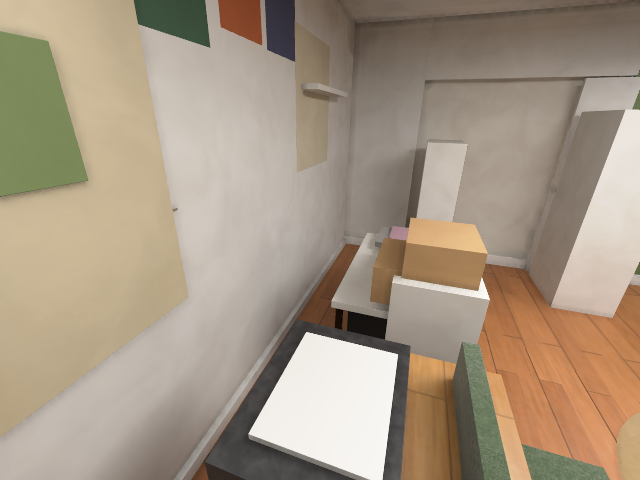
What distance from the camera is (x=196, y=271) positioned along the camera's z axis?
1370 mm

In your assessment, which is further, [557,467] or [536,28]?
[536,28]

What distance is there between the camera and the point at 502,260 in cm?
370.7

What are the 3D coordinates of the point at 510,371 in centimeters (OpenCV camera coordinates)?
(140.6, 97.1, 216.3)

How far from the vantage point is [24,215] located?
72.4 cm

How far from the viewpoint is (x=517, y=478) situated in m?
0.841

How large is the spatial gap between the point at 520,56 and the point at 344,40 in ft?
5.884

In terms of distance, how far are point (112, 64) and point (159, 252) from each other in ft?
2.058

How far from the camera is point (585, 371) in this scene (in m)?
2.173

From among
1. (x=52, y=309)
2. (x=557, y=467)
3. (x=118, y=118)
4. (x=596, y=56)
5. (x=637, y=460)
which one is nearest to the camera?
(x=52, y=309)

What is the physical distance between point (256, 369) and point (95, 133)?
5.620 feet

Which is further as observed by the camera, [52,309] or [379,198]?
[379,198]

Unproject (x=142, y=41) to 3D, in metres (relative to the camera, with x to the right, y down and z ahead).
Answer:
(-0.586, -0.655, 0.966)

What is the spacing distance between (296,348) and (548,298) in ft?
10.177

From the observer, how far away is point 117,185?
0.937 m

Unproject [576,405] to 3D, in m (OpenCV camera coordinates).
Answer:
(1.674, 1.080, 1.911)

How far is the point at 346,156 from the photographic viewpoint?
379.3cm

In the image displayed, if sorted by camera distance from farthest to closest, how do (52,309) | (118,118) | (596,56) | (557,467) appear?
1. (596,56)
2. (557,467)
3. (118,118)
4. (52,309)

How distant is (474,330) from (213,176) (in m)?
1.458

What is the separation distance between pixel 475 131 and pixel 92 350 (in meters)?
3.937

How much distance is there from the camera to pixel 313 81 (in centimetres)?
239.4

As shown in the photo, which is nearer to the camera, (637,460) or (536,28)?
(637,460)

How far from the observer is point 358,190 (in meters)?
4.011
